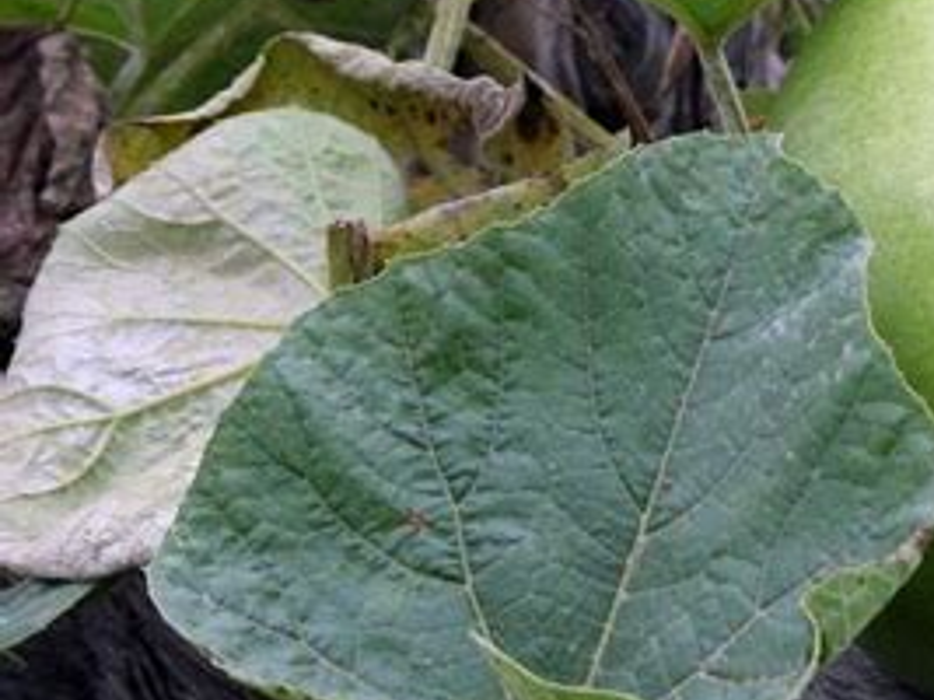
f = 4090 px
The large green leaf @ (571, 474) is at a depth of 98.7 cm.
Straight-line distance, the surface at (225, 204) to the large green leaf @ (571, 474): 17.9 cm.
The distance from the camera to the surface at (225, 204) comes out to 111.9 cm.
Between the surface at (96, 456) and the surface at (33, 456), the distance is 1.7 cm.
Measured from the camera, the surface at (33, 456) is 108.9 cm away.
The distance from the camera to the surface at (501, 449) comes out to 98.7 cm.
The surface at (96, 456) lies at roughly 108.8 cm from the camera.
